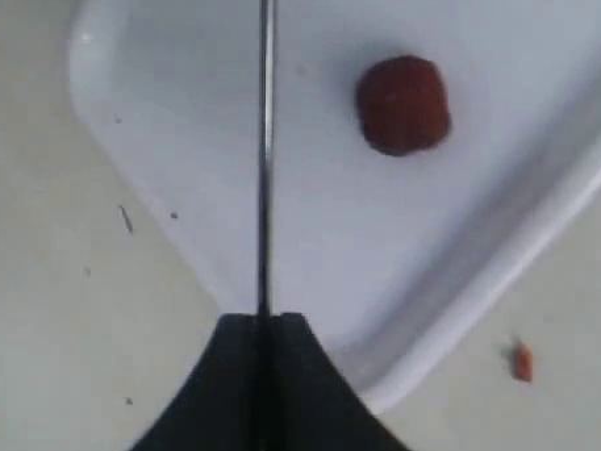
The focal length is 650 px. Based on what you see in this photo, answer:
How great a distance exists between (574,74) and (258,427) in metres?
0.119

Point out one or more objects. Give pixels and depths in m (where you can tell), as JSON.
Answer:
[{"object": "tray", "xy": [182, 50], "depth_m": 0.243}, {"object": "skewer", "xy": [266, 90]}]

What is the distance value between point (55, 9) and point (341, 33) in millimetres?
162

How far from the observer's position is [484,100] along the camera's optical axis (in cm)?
17.9

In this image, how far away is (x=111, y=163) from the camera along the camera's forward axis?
267mm

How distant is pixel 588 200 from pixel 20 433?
0.257 metres

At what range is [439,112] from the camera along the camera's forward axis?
0.170 m

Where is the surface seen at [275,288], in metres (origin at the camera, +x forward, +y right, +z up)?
(0.215, -0.008, -0.021)

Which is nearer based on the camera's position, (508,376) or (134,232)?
(508,376)

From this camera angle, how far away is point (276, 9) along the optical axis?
0.218 meters

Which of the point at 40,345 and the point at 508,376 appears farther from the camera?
the point at 40,345

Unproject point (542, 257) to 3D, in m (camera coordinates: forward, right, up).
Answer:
(0.171, 0.061, -0.008)

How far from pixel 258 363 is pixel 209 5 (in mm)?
171

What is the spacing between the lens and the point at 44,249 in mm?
292

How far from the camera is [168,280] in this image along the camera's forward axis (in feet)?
0.805

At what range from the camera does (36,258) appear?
0.295 metres

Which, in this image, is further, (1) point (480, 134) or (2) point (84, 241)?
(2) point (84, 241)

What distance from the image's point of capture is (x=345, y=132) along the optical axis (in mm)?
202
